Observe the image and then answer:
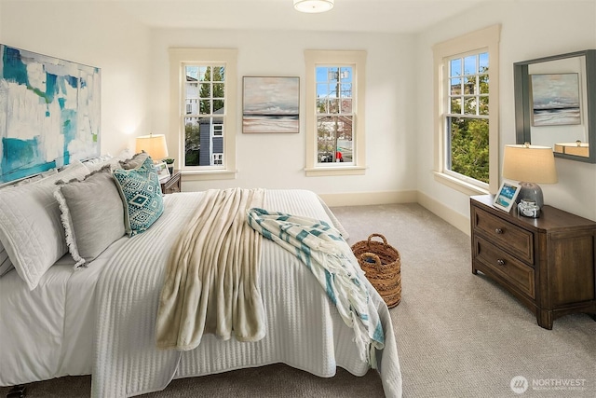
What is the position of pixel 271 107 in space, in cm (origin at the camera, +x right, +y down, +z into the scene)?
(-39, -134, 501)

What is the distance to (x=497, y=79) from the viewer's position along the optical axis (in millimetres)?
3455

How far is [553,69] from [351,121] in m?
2.89

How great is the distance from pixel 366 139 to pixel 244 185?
2000 millimetres

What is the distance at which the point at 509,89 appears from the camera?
10.9 feet

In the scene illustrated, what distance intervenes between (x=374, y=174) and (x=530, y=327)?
342cm

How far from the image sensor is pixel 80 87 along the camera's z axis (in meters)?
2.88

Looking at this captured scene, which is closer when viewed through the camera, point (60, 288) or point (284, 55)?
point (60, 288)

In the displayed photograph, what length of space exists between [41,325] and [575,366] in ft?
8.92

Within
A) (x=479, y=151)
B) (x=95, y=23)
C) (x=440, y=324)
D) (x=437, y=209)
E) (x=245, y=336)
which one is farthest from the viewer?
(x=437, y=209)

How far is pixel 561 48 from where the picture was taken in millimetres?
2660

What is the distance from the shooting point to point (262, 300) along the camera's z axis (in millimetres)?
1638

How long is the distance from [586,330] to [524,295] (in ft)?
1.21

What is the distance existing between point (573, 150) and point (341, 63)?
3.37m

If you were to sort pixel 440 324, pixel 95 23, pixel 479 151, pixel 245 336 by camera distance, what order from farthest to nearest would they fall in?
pixel 479 151 > pixel 95 23 > pixel 440 324 > pixel 245 336

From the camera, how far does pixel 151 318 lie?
1580 millimetres

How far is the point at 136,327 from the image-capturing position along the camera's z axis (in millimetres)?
1573

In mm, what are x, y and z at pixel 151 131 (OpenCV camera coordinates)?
(-2087, -954, 4855)

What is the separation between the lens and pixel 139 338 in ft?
5.17

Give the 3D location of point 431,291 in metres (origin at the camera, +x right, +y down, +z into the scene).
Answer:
(1.06, 0.73, 2.71)

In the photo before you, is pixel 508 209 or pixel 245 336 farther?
pixel 508 209

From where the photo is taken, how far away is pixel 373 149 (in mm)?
5316

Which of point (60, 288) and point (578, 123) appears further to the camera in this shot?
point (578, 123)
